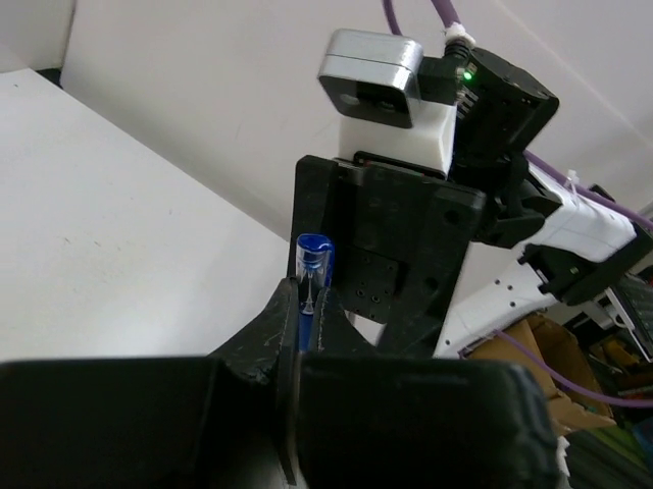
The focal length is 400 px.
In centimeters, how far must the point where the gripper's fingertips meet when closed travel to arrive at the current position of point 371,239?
7.3

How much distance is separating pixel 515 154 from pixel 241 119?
1.985 feet

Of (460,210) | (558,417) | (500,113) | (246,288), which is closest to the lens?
(460,210)

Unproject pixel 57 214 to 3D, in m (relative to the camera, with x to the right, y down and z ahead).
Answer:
(-0.380, -0.048, 0.560)

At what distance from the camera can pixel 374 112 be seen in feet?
0.614

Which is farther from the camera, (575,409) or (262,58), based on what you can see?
(575,409)

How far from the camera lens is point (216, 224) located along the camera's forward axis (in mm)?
745

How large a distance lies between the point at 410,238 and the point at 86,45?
82.3 cm

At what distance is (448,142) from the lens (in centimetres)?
19.7

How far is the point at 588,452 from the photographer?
2.414m

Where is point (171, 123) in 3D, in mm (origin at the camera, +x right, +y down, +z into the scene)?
(-309, -249, 797)

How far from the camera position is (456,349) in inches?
22.16

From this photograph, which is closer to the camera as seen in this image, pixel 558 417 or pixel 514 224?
pixel 514 224

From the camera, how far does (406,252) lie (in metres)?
0.206

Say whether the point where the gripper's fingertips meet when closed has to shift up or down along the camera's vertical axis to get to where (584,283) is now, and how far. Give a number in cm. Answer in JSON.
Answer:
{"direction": "down", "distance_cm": 2.5}

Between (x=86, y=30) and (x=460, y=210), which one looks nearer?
(x=460, y=210)

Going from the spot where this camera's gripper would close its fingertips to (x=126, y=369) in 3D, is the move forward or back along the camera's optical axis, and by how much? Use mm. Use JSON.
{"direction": "back", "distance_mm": 116}

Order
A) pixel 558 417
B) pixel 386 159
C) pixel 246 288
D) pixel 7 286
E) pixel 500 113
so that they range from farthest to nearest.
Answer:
pixel 558 417 > pixel 246 288 > pixel 7 286 > pixel 500 113 > pixel 386 159

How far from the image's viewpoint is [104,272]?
545mm

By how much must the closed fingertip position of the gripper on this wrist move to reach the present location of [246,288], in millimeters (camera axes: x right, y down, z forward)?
(-130, 52, 532)

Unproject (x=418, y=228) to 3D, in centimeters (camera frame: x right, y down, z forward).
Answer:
(4.6, -1.0, 19.8)

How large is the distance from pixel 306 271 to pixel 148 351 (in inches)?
17.80

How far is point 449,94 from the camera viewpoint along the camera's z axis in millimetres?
175

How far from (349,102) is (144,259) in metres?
0.506

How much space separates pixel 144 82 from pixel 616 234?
0.800 m

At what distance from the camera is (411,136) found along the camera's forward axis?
7.57 inches

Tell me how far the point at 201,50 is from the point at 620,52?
2.207ft
